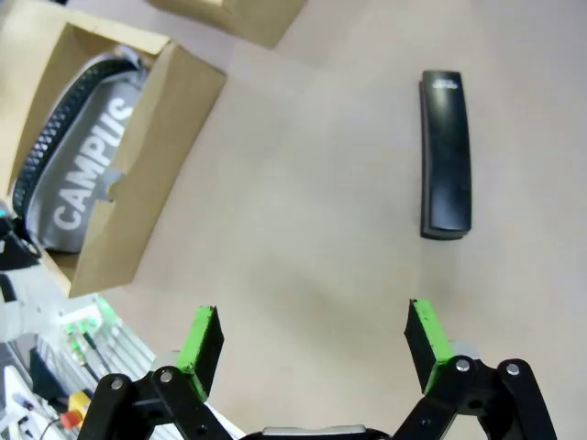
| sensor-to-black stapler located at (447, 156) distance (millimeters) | 186 |
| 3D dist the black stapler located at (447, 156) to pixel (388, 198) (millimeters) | 66 |
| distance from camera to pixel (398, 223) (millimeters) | 243 |
